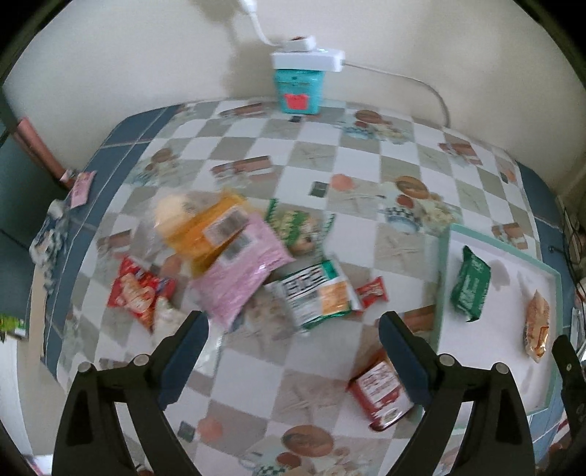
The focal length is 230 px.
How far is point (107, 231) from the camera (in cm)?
28.9
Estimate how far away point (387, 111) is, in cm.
34.8
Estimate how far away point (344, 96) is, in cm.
36.1
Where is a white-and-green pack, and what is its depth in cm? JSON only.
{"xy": [315, 293], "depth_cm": 20.3}
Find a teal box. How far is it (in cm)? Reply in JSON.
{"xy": [299, 88], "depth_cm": 30.0}
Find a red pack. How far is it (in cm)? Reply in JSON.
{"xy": [381, 392], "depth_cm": 16.3}
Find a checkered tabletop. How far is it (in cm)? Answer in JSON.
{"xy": [366, 161], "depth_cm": 29.7}
